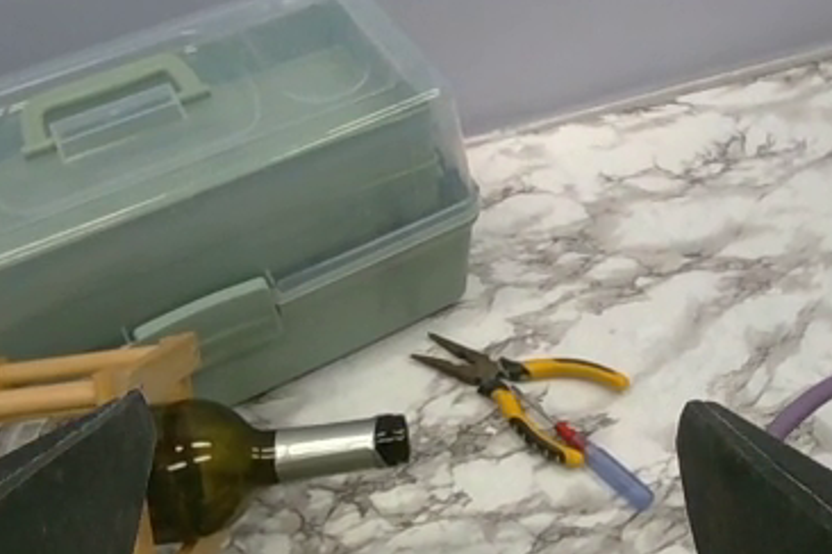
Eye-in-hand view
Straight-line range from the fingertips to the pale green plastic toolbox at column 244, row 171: 42.1 cm.
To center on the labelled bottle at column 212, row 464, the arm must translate left.
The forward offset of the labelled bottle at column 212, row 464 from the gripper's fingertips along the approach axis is 14.6 cm.
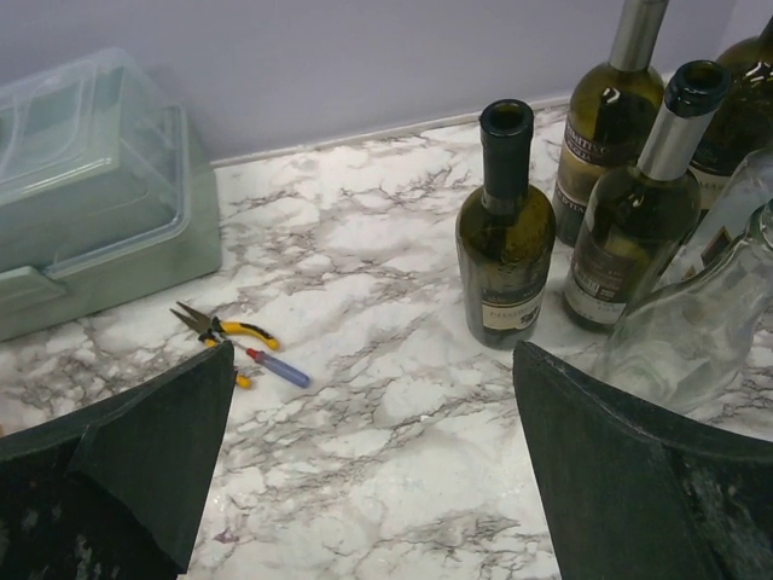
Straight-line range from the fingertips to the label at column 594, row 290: 32.2 cm.
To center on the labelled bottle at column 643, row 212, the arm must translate right.
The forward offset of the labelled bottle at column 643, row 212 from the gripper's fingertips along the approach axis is 16.6 cm.
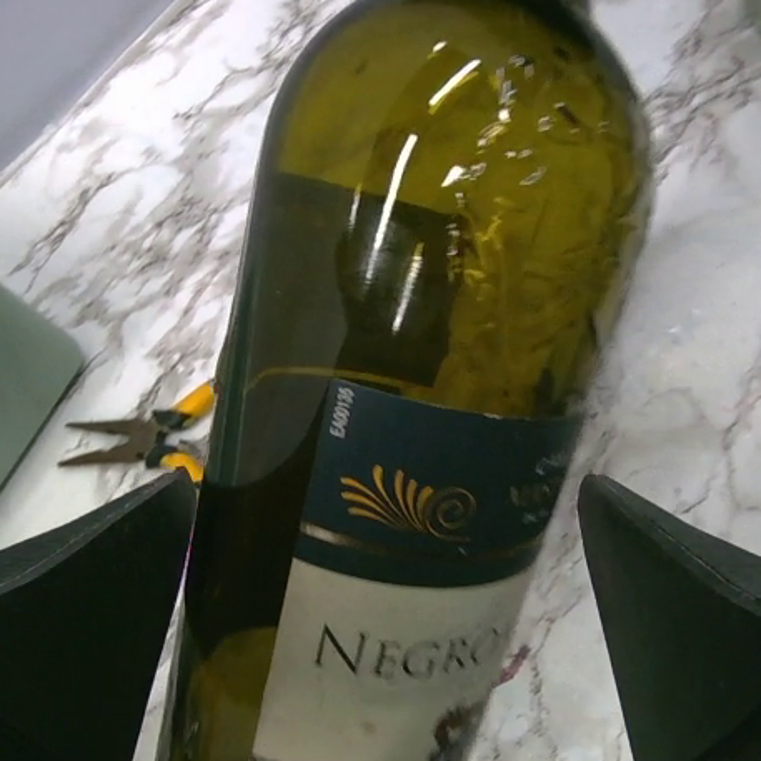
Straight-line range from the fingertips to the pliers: 27.3 cm.
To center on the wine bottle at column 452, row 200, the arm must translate right.
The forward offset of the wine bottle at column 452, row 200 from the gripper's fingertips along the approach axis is 1.1 cm.
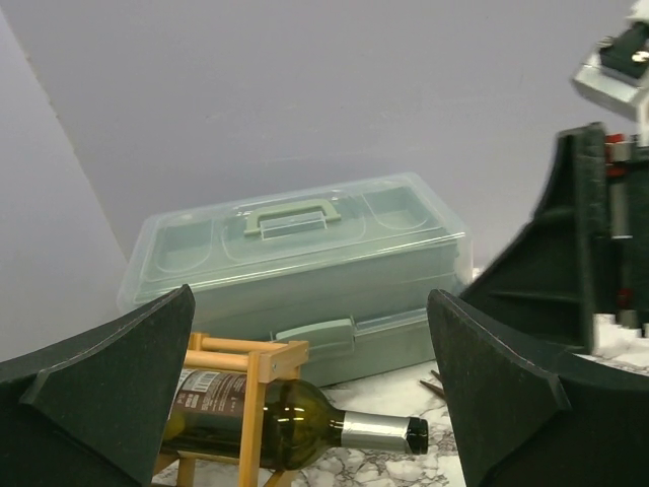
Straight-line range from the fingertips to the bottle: 21.3 cm.
